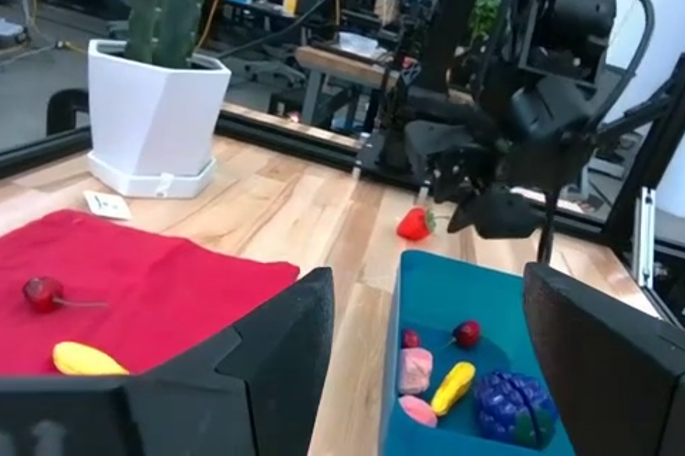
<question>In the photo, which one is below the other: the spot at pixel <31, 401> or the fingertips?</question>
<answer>the spot at pixel <31, 401></answer>
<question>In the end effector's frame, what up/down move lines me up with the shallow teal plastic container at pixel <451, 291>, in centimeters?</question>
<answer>15.6 centimeters down</answer>
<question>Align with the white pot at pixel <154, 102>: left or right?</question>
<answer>left</answer>
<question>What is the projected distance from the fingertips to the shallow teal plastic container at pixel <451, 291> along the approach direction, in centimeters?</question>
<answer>~26.1 centimeters</answer>
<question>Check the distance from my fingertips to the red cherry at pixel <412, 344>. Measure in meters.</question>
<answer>~0.268 meters</answer>
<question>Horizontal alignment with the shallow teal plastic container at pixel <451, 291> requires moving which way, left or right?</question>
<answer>right</answer>
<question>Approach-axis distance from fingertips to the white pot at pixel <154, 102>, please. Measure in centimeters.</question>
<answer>~35.6 centimeters</answer>
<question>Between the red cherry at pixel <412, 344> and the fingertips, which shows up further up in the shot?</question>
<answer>the fingertips</answer>
